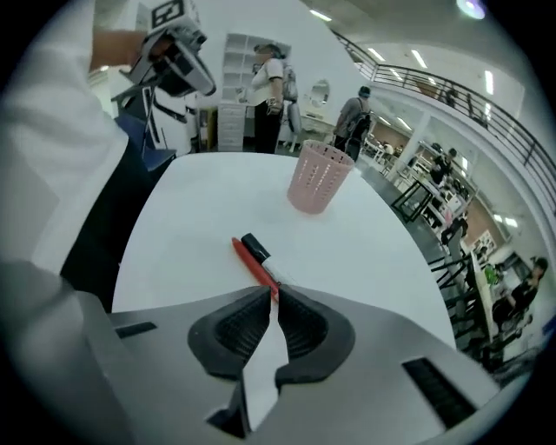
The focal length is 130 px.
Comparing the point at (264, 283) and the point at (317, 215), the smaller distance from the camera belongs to the point at (264, 283).
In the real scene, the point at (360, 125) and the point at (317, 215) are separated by 223.7 centimeters, point to point.
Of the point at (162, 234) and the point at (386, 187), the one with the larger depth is the point at (386, 187).
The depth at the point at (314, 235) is 21.3 centimeters.
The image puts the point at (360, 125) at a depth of 152.4 centimeters.
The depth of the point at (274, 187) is 27.5 centimeters.
